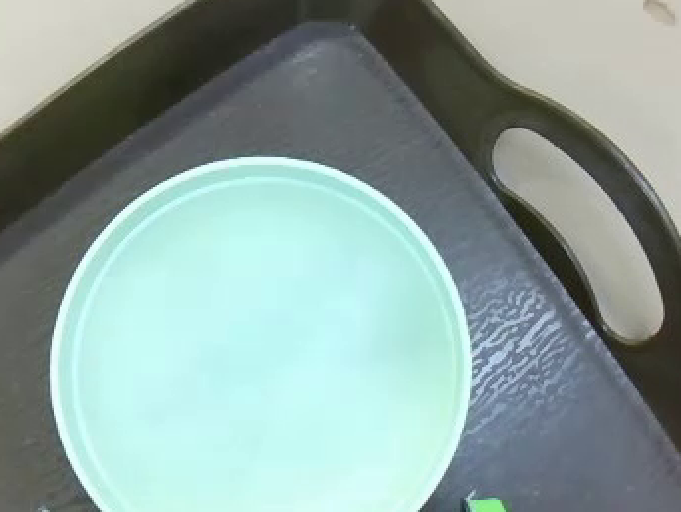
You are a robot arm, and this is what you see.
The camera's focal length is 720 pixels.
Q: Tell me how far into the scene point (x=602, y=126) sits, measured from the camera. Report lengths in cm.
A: 26.0 centimetres.
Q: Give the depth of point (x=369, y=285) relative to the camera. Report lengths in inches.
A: 7.6 inches.
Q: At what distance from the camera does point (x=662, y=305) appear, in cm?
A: 24.2 centimetres.
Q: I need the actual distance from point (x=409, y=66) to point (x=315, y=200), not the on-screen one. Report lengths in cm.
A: 8.8 centimetres.
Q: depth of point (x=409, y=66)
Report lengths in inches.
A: 10.1 inches.
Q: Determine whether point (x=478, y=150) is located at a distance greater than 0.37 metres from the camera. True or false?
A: False.
